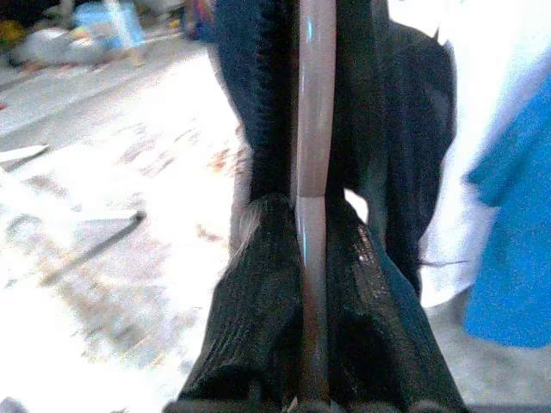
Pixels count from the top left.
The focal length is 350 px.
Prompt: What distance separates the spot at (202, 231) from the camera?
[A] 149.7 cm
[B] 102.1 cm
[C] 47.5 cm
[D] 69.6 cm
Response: B

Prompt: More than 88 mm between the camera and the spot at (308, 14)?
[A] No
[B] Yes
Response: A

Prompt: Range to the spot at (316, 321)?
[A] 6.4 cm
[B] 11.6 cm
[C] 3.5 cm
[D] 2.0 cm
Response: A

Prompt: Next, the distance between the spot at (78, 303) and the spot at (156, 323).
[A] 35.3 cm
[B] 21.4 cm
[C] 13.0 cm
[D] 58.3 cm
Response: B

